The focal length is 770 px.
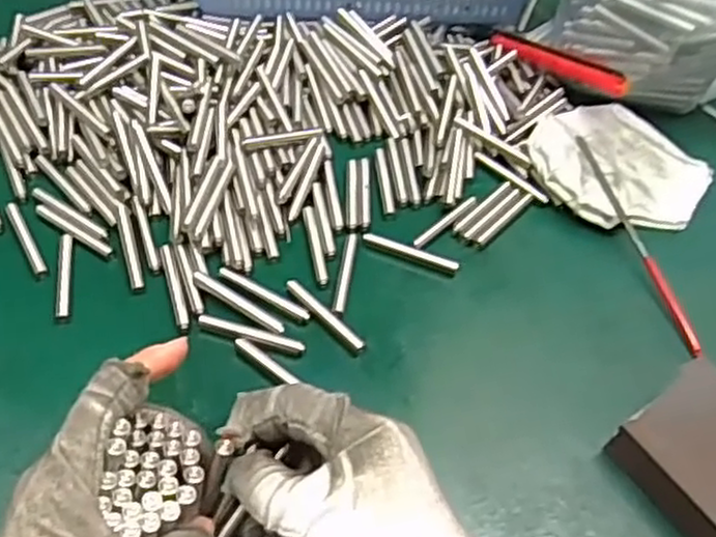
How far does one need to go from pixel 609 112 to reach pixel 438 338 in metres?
0.24

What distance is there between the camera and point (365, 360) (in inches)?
16.35

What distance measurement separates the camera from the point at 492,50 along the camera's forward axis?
0.58m

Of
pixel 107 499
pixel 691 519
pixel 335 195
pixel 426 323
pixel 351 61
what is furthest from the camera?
pixel 351 61

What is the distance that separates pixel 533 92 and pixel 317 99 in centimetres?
16.1

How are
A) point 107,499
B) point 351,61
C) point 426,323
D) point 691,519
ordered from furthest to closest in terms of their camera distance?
point 351,61 → point 426,323 → point 691,519 → point 107,499

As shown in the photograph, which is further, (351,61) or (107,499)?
(351,61)

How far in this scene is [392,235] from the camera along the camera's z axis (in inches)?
18.40

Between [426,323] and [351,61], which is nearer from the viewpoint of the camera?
[426,323]

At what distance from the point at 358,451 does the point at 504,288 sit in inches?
7.60

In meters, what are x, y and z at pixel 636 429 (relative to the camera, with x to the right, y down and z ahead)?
(0.132, 0.077, 0.372)

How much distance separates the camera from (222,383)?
39.5 cm

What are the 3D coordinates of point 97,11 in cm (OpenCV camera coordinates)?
(-19.4, -19.1, 56.8)

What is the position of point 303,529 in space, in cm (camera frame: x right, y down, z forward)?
(-2.1, 9.7, 29.0)

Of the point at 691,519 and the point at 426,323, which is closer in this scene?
the point at 691,519

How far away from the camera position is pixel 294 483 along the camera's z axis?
0.973 ft

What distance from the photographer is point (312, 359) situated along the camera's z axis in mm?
410

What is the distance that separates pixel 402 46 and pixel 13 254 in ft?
0.99

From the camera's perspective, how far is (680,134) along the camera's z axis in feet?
1.93

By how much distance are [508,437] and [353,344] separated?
9.3 centimetres

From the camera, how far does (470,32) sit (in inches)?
23.72

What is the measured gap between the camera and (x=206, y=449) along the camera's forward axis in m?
0.32

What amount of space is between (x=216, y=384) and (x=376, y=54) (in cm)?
27.9
